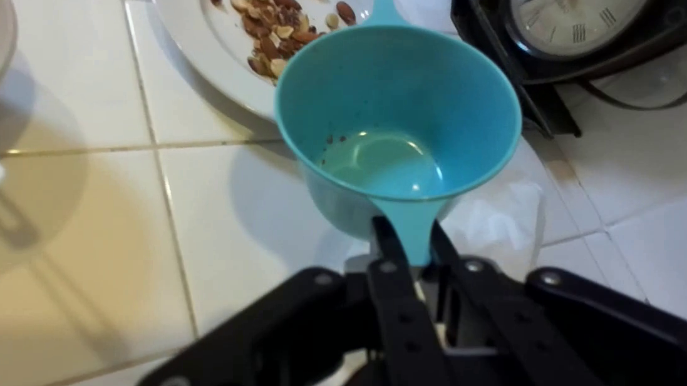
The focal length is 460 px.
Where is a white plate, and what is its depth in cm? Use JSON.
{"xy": [188, 39], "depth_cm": 28.2}
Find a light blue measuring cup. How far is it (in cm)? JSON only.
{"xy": [404, 101], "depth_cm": 21.5}
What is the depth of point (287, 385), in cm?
10.6
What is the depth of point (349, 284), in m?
0.128
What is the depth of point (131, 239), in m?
0.232
